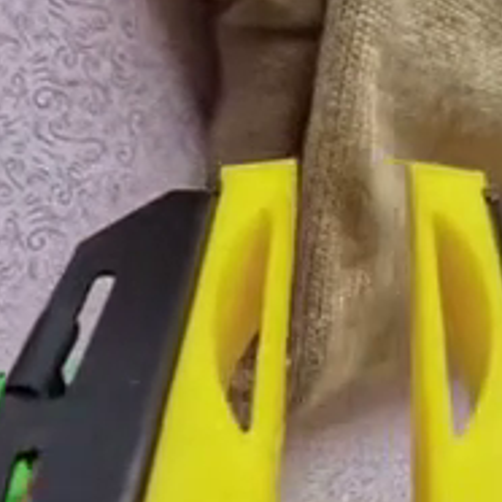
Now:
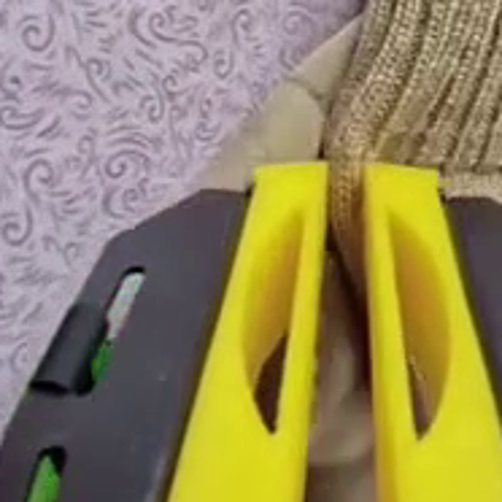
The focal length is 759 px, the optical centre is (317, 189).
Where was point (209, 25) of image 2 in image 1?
out of view
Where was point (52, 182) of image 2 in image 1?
out of view
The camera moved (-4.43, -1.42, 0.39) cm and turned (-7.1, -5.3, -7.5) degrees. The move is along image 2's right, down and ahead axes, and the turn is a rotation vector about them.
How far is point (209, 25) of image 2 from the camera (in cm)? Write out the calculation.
In image 1: out of view, so can't triangulate
Depth by eye ≈ 16.7 cm
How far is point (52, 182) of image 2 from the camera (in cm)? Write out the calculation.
In image 1: out of view, so can't triangulate
Depth by eye ≈ 14.7 cm
